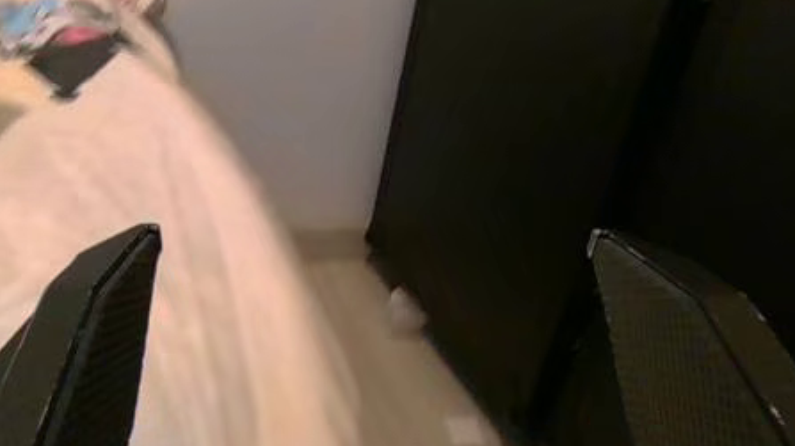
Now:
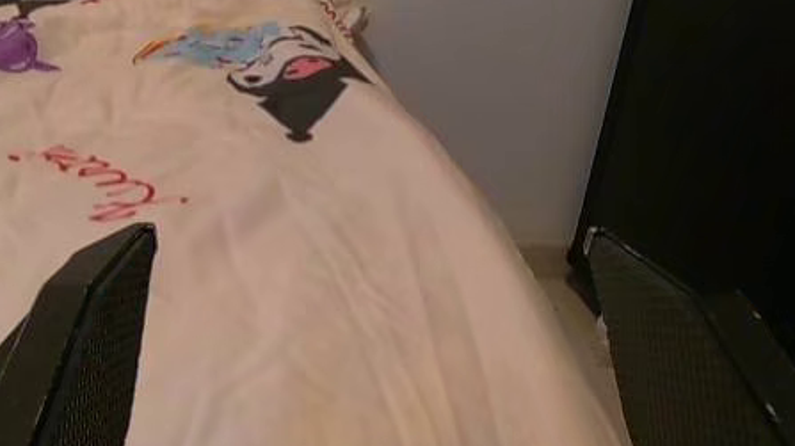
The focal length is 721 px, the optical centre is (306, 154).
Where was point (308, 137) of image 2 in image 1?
[75, 100]
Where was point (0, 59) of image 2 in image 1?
out of view
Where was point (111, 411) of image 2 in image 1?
on the gripper
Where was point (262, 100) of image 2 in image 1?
[32, 67]
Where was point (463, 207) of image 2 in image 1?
[221, 162]
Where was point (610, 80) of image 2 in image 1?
[399, 73]
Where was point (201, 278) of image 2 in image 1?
out of view
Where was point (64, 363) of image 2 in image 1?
on the gripper
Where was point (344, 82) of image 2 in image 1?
[119, 51]
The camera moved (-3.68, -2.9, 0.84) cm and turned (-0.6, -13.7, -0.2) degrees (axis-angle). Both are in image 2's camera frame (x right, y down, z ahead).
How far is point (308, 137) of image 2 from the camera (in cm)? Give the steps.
Match in image 1: (75, 100)
Lens distortion: small
With the camera's turn undone = (75, 100) rotated by (0.6, 13.7, 0.2) degrees = (255, 95)
Disparity in x = 255 - 308 = -53 px
Pixels from centre = 255 - 306 = -51 px
Depth = (focal length × move right - pixels from centre × move ahead) / disparity = (721 × (-3.68) - (-51) × 0.84) / (-53) = (-2653.28 - (-42.84)) / (-53) = -2610.44 / (-53) = 49.3 cm
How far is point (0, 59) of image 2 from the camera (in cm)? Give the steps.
Match in image 1: out of view, so can't triangulate
Depth ≈ 60.9 cm
